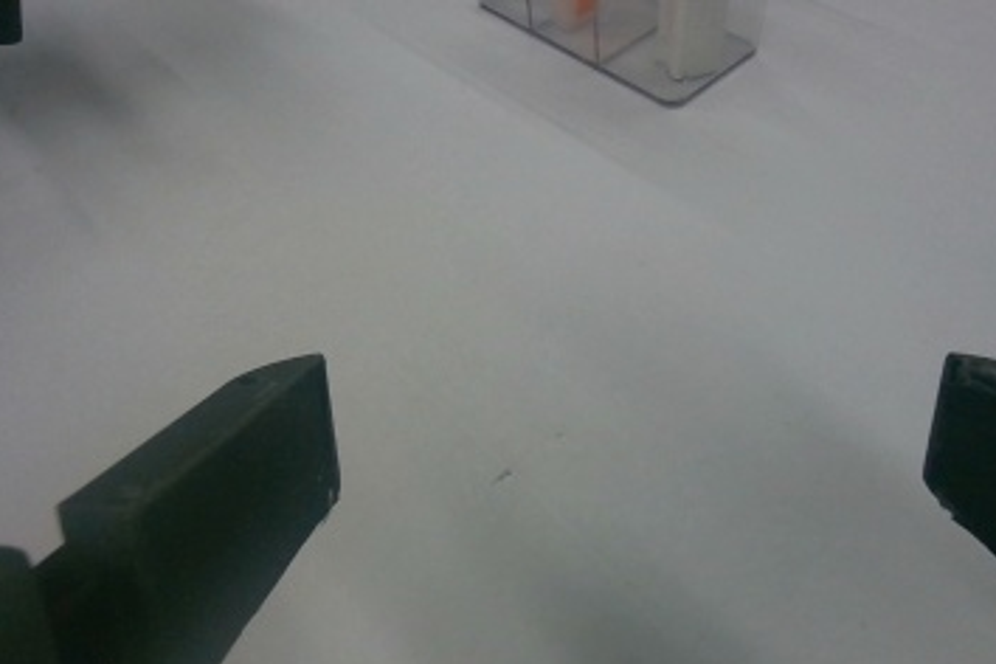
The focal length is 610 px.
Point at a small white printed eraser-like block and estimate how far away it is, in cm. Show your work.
Pixel: (690, 57)
Opposite edges: (659, 39), (724, 39)
Apparent span = 724 - 659 = 65 px
Actual span ≈ 2.6 cm
Distance = focal length * actual span / apparent span = 610 * 2.6 / 65 = 24.4 cm
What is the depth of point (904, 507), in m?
0.152
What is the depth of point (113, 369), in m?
0.188
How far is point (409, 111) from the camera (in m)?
0.251
